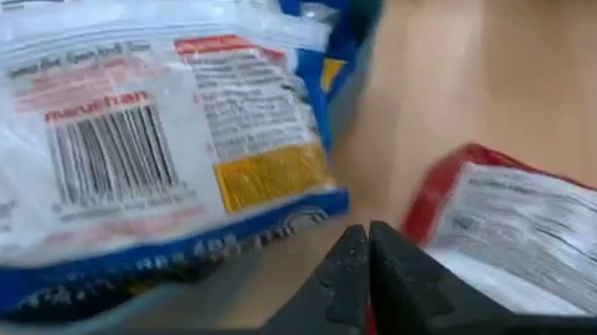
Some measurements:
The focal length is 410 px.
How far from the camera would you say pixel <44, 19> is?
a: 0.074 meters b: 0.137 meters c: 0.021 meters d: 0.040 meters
b: 0.137 meters
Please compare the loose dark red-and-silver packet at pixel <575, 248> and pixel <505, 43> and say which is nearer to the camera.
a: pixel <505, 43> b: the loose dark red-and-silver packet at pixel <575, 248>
b: the loose dark red-and-silver packet at pixel <575, 248>
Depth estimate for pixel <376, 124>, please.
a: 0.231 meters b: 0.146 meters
a: 0.231 meters
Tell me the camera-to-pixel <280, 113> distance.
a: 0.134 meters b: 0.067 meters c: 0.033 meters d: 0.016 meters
a: 0.134 meters
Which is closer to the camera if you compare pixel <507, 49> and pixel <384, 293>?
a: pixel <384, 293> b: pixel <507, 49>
a: pixel <384, 293>
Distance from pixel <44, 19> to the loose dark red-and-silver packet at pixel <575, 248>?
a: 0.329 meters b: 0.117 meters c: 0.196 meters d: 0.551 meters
c: 0.196 meters
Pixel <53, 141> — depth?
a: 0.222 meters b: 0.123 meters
b: 0.123 meters
